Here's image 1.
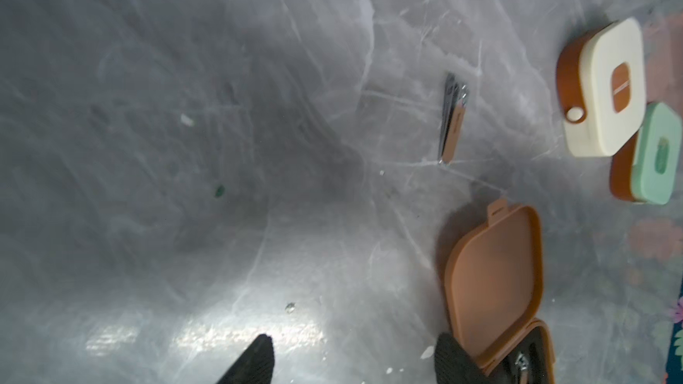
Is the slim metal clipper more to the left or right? right
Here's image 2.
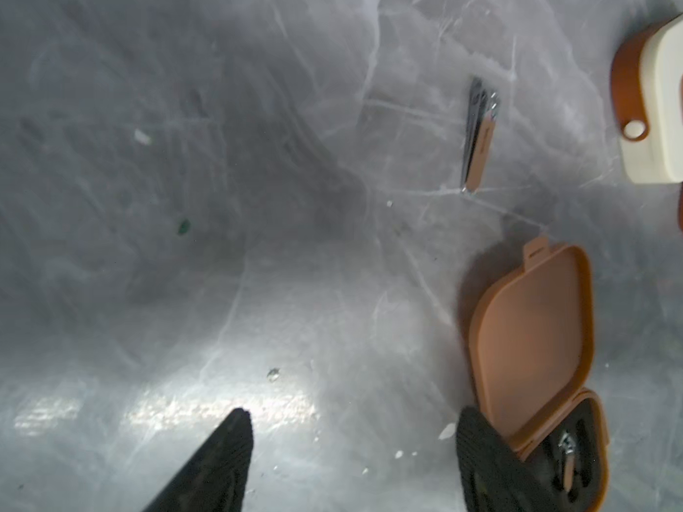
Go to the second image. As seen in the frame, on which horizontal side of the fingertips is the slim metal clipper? right
